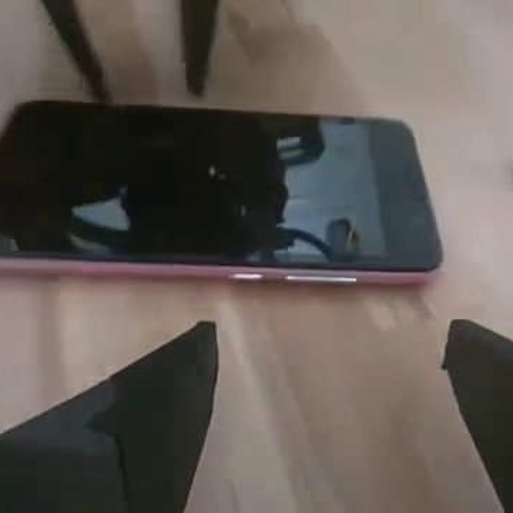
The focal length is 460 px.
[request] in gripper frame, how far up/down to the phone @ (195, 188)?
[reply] Up: 2.4 centimetres.
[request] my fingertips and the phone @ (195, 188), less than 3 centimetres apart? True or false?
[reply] False.
